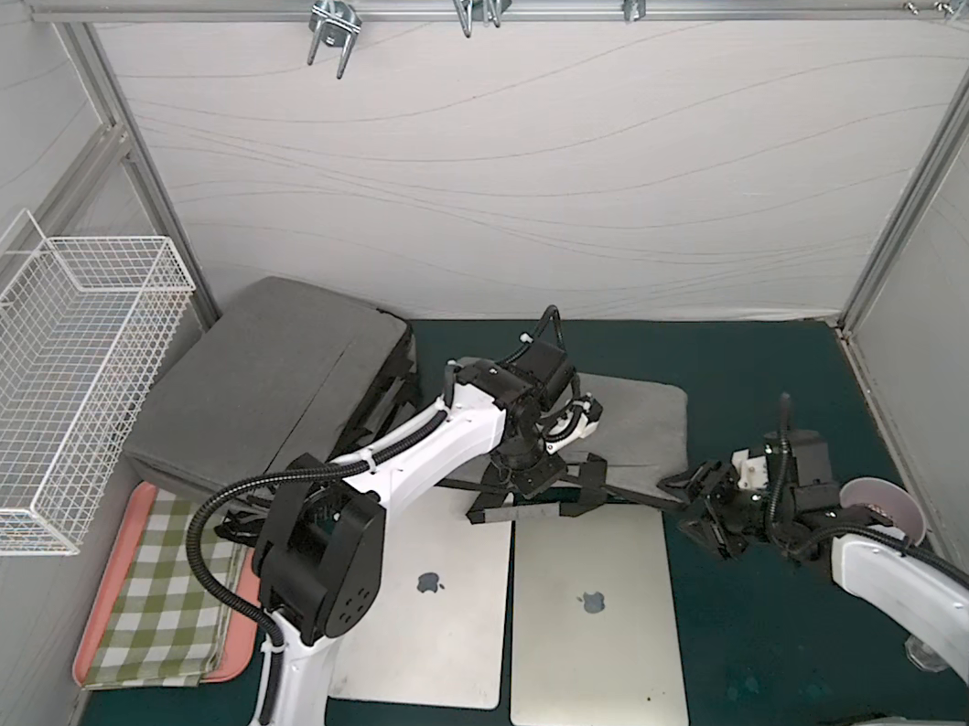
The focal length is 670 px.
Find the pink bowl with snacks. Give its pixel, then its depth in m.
(876, 490), 0.959 m
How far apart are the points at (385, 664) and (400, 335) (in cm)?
51.6
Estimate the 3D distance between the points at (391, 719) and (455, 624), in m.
0.13
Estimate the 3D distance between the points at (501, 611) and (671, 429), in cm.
36.4
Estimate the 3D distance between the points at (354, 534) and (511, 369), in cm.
30.3
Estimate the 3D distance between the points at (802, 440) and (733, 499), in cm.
12.4
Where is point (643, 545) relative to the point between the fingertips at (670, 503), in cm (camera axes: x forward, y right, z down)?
5.3, -2.5, 6.9
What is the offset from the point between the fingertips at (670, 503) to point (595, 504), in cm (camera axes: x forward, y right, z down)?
2.6, -9.7, 0.6
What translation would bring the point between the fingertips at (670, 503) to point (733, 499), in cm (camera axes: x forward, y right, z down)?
-10.0, 5.1, -2.2
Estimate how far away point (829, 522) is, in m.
0.65
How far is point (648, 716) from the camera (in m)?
0.81
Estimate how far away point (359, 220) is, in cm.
109.3
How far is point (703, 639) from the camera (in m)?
0.86
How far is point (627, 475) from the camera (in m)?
0.90
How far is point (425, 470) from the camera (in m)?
0.58
